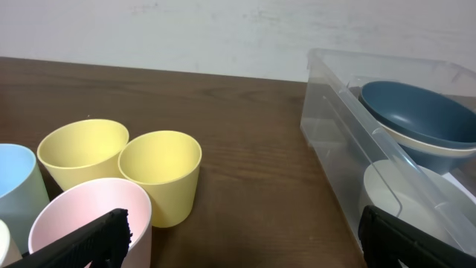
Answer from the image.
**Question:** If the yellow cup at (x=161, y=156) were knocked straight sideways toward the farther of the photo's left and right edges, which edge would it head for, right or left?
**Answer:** Right.

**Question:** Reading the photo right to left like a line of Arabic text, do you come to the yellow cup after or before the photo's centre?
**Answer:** After.

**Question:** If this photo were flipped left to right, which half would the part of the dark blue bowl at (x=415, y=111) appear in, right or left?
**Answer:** Left.

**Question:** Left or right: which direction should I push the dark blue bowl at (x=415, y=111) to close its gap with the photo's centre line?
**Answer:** Left.

